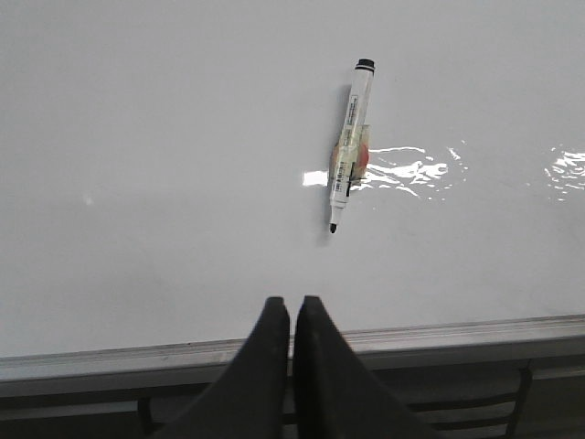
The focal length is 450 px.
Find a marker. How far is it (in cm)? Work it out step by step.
Position in the image: (344, 165)
Opposite edges: (330, 225), (368, 60)
Size in the image = sqrt((368 - 330)**2 + (225 - 60)**2) = 169 px
True size ~ 13.1 cm
Distance from the camera = focal length * true size / size in the image = 450 * 13.1 / 169 = 34.9 cm
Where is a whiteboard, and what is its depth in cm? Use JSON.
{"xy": [169, 130], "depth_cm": 36.9}
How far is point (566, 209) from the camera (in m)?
0.380
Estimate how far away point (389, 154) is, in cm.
37.6
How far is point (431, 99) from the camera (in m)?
0.377
